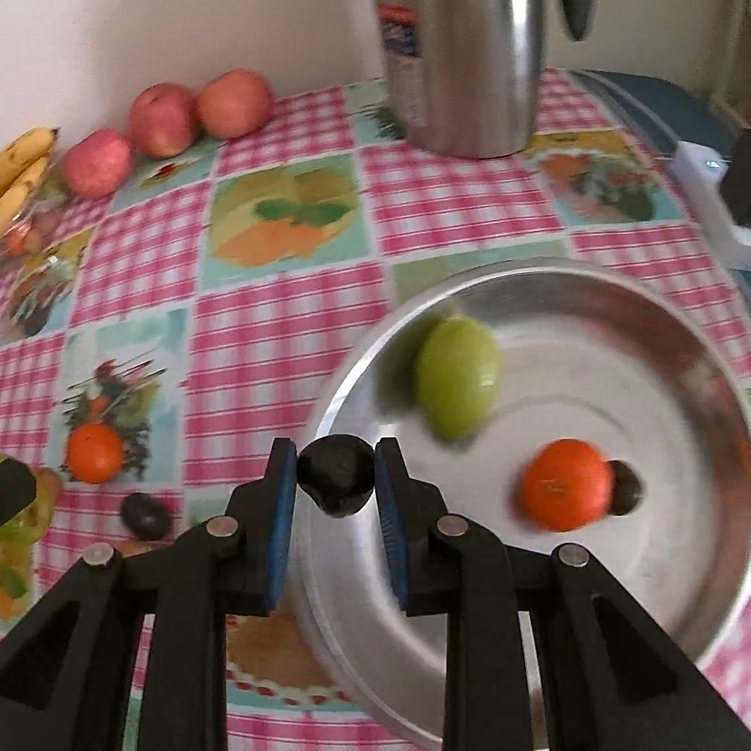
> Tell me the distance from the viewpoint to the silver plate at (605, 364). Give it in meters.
Maybe 0.178 m.
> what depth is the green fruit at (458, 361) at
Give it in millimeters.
Its depth is about 166 mm.
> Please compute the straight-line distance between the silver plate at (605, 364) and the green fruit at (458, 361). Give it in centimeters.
Roughly 9.1 cm in a straight line.
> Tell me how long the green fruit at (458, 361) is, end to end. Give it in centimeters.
I'd say 5.6 cm.
